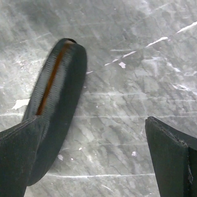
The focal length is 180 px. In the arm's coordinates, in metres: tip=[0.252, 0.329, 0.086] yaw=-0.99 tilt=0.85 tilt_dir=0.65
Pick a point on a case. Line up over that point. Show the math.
Case: pixel (63, 82)
Going straight down, the gripper lands at: (101, 111)
Offset right in the image ≈ -0.033 m
Offset up in the image ≈ 0.034 m
Image right, in the arm's axes = (cos(yaw), sin(yaw)) = (cos(-0.99), sin(-0.99)) = (0.549, -0.836)
Image up, in the arm's axes = (-sin(yaw), cos(yaw)) = (0.836, 0.549)
Move = offset right × image right + offset up × image up = -0.033 × (0.549, -0.836) + 0.034 × (0.836, 0.549) = (0.010, 0.046) m
New position = tip + move = (0.252, 0.329) + (0.010, 0.046) = (0.262, 0.375) m
Distance to move = √(0.010² + 0.046²) = 0.047 m
Lined up before the move (within 0.02 m)? 0.047 ≥ 0.02, so no
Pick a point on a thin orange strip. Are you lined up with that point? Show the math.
Thin orange strip: pixel (51, 78)
Going straight down, the gripper lands at: (101, 111)
Offset right in the image ≈ -0.044 m
Offset up in the image ≈ 0.037 m
Image right, in the arm's axes = (cos(yaw), sin(yaw)) = (cos(-0.99), sin(-0.99)) = (0.549, -0.836)
Image up, in the arm's axes = (-sin(yaw), cos(yaw)) = (0.836, 0.549)
Move = offset right × image right + offset up × image up = -0.044 × (0.549, -0.836) + 0.037 × (0.836, 0.549) = (0.007, 0.057) m
New position = tip + move = (0.252, 0.329) + (0.007, 0.057) = (0.259, 0.386) m
Distance to move = √(0.007² + 0.057²) = 0.057 m
Lined up (within 0.02 m)? 0.057 ≥ 0.02, so no
